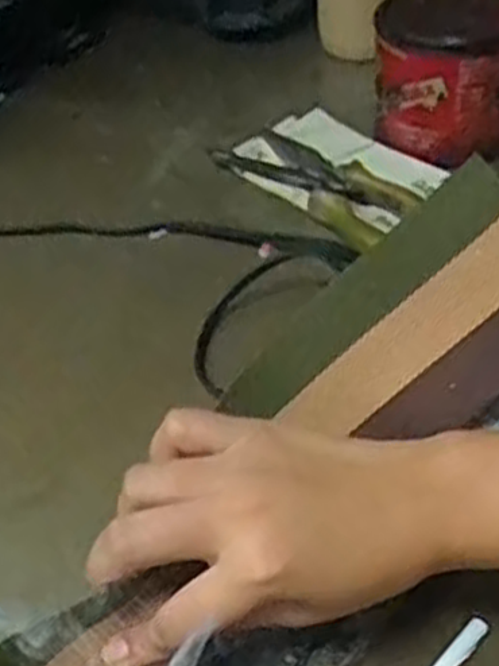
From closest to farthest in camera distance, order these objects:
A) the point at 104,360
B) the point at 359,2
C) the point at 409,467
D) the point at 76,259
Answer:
the point at 409,467 < the point at 104,360 < the point at 76,259 < the point at 359,2

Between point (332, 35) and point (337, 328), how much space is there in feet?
1.34

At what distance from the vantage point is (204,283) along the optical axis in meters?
0.63

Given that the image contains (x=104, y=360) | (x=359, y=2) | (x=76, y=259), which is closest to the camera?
(x=104, y=360)

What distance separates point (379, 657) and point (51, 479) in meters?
0.21

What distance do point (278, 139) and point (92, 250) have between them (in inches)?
6.41

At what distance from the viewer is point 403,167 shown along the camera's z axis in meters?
0.68

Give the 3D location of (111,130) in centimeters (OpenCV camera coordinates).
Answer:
(-10.8, -15.6, 77.9)

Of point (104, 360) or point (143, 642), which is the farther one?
point (104, 360)

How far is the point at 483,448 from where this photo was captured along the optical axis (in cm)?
33.6

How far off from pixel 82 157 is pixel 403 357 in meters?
0.45

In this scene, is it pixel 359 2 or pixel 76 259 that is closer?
pixel 76 259

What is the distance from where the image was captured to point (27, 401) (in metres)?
0.57

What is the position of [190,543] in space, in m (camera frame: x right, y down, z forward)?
(-0.020, 0.072, 0.317)

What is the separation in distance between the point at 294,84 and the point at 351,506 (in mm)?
596

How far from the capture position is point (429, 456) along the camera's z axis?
340 millimetres

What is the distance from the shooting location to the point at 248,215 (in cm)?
67.2

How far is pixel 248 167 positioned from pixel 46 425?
0.26m

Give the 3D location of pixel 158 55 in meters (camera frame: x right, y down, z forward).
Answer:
(-0.078, -0.235, 0.865)

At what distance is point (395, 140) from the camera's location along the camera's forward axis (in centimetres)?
71.1

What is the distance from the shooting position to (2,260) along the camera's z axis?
67.5cm

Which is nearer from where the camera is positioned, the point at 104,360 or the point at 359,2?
the point at 104,360

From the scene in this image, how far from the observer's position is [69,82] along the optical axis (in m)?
0.85
